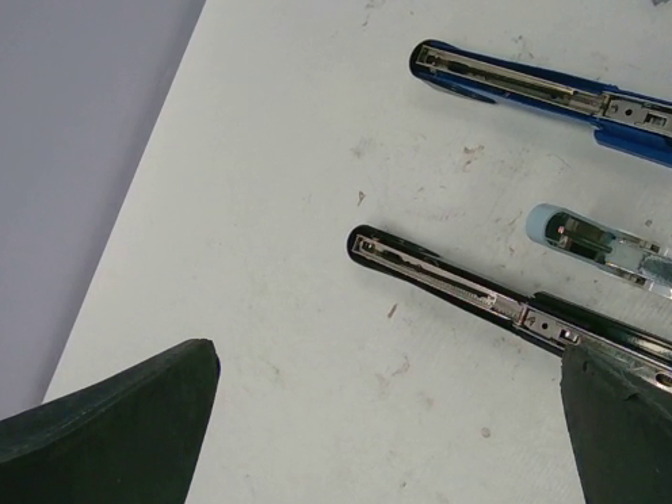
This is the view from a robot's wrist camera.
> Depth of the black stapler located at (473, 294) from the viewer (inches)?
14.3 in
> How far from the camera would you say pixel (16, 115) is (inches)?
21.9 in
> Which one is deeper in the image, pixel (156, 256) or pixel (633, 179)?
pixel (156, 256)
